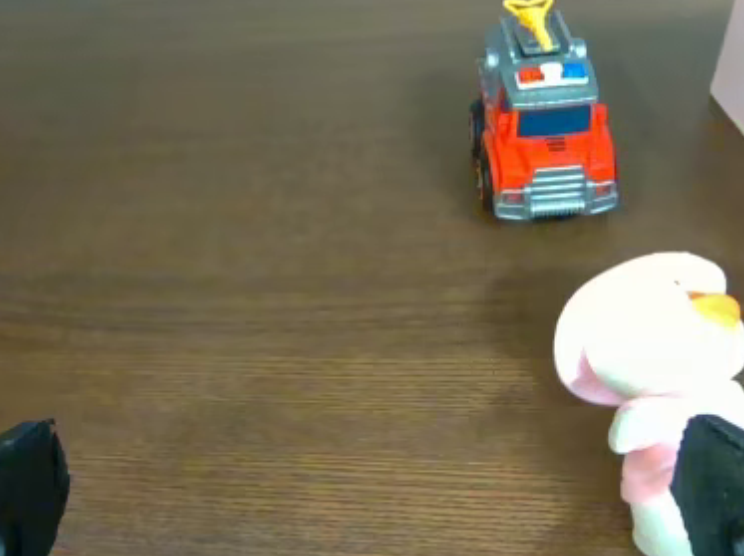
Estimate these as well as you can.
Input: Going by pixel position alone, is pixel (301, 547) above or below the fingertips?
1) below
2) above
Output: 1) below
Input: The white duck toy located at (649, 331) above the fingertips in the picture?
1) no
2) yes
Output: 2) yes
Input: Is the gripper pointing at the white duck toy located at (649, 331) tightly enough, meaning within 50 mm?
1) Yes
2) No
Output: 2) No
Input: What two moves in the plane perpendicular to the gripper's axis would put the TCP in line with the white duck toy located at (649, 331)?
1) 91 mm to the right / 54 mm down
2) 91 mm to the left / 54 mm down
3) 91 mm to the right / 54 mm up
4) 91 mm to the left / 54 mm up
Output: 1) 91 mm to the right / 54 mm down
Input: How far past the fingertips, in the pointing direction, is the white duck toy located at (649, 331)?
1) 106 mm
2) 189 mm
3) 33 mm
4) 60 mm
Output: 1) 106 mm
